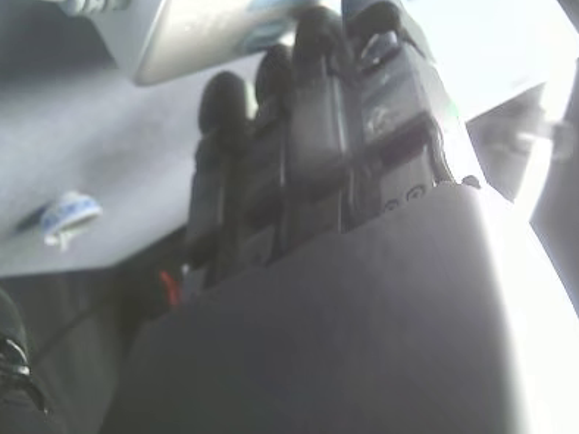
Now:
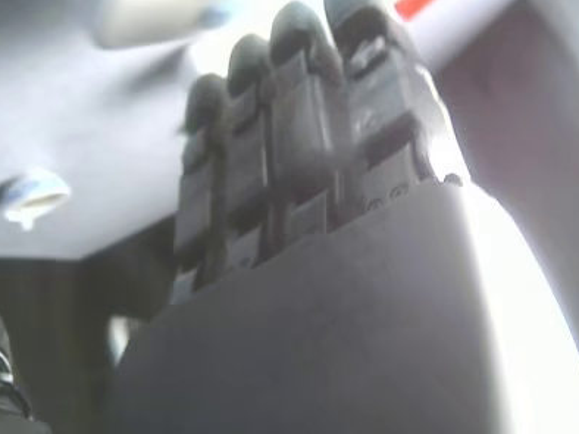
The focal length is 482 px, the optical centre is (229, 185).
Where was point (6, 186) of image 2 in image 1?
[42, 211]
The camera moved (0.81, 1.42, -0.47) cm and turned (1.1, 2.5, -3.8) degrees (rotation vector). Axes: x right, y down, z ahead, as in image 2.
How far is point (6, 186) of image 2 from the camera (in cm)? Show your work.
Match in image 1: (42, 211)
Lens distortion: small
Without the rotation = (42, 211) rotated by (-1.1, -2.5, 3.8) degrees = (16, 207)
Shift in y = 207 - 186 = 21 px
Pixels from centre = 207 - 185 = 22 px
Depth = (focal length · move down - pixels from centre · move ahead) / shift = (482 · 1.42 - 22 · (-0.47)) / 21 = (684.44 - (-10.34)) / 21 = 694.78 / 21 = 33.1 cm
